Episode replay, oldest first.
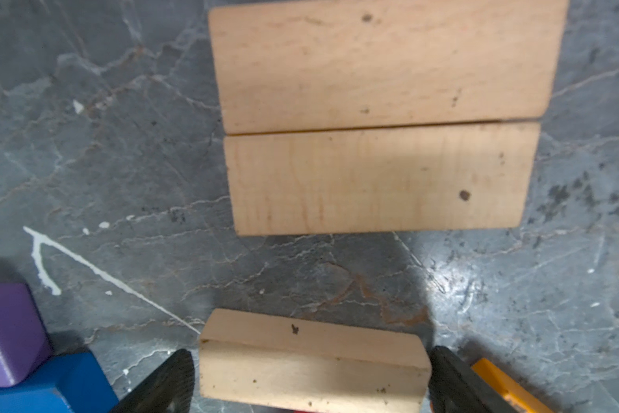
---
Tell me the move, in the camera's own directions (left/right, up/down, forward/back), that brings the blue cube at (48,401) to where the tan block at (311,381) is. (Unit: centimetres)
right by 9.3 centimeters / up by 1.1 centimeters / back by 0.7 centimeters
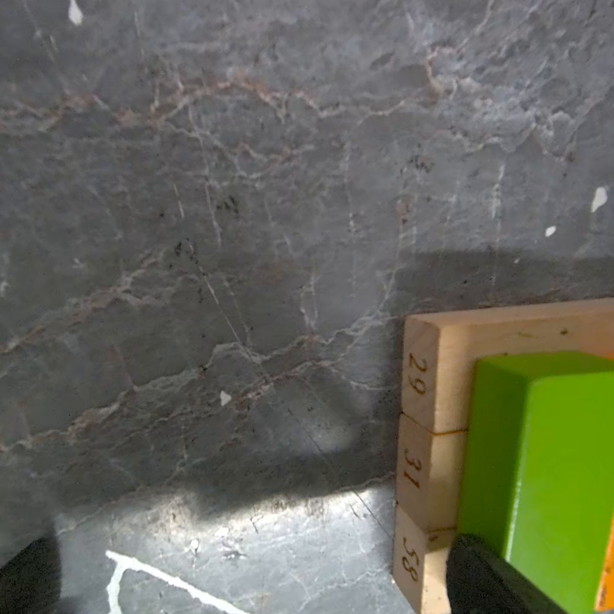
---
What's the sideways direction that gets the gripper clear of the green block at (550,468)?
left
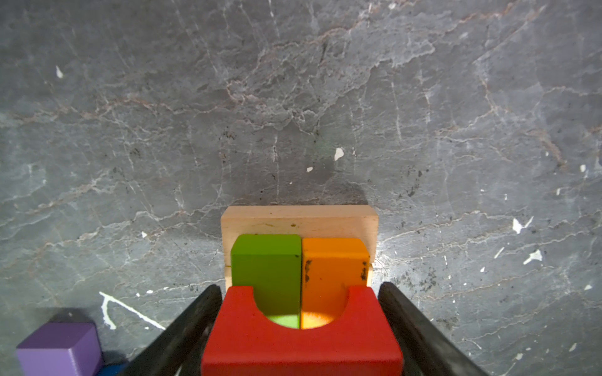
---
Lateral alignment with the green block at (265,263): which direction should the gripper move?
left
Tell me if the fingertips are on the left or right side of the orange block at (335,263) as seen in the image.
left
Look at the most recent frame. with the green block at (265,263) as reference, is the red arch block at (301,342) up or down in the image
down
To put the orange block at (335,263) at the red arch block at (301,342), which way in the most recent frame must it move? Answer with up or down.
down
